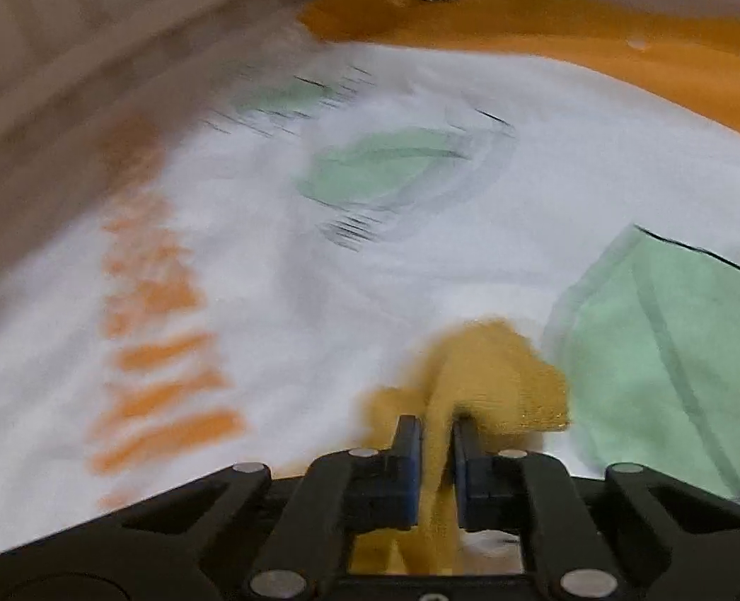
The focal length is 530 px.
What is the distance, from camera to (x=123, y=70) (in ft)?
2.802

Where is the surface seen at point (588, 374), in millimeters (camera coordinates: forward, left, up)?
(187, -82, -28)

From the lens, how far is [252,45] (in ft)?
2.817

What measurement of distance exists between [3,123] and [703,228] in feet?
3.474

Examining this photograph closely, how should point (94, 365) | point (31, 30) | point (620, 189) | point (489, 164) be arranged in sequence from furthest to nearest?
point (31, 30) → point (94, 365) → point (489, 164) → point (620, 189)

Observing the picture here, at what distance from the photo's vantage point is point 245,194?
412 millimetres

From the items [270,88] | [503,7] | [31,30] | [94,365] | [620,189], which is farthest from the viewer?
[31,30]

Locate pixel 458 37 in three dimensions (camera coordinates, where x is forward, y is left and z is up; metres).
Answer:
(0.500, -0.086, 0.277)

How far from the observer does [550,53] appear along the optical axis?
1.203ft

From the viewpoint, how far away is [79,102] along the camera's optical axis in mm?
846

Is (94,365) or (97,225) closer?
(94,365)

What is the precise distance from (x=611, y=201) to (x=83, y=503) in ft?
1.077

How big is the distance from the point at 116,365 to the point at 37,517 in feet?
0.412

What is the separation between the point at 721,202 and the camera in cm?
21.6

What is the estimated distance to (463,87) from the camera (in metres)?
0.401

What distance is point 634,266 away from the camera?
0.708 feet

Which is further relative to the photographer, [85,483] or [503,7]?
[503,7]

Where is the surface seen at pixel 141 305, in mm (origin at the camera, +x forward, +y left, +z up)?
(375, 174, -3)

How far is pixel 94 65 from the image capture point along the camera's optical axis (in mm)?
806

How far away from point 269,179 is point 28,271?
41.4cm

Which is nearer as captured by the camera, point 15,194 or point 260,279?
point 260,279

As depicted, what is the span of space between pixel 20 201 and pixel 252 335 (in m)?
0.807

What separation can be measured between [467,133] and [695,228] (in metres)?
0.183
